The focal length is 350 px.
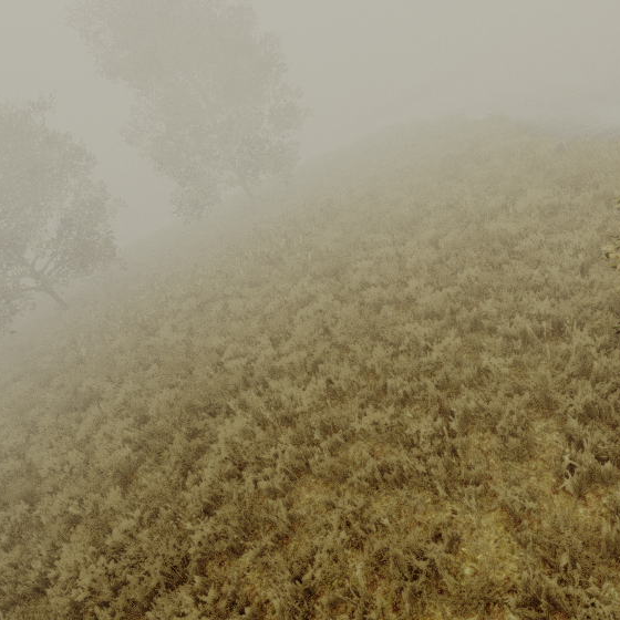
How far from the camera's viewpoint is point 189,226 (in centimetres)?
2823

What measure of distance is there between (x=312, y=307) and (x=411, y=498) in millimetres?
5047

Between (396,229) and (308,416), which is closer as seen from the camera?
(308,416)

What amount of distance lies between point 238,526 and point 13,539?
4739 millimetres

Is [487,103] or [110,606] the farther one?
[487,103]

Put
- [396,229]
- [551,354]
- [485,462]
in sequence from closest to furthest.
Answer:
[485,462]
[551,354]
[396,229]

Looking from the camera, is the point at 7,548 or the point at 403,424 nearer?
the point at 403,424

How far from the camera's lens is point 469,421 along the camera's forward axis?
4.79 meters

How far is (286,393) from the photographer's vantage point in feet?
20.6

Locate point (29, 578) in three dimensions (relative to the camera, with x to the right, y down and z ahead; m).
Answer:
(-4.12, 3.93, 5.14)

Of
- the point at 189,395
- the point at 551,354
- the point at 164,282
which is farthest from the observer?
the point at 164,282

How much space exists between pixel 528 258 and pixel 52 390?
13.8m

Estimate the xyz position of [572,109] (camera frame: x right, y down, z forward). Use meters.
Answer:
(10.80, -8.30, 14.83)

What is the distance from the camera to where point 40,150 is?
1703 cm

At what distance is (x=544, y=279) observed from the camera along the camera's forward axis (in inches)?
242

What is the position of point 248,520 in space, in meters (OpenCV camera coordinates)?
(-0.80, 2.70, 4.59)

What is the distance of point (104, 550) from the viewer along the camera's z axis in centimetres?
517

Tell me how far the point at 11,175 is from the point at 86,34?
10.5 metres

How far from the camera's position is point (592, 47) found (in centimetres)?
2622

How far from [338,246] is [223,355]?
4970 millimetres

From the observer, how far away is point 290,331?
792 cm

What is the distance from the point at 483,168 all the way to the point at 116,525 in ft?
44.2

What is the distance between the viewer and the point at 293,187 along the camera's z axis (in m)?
23.6
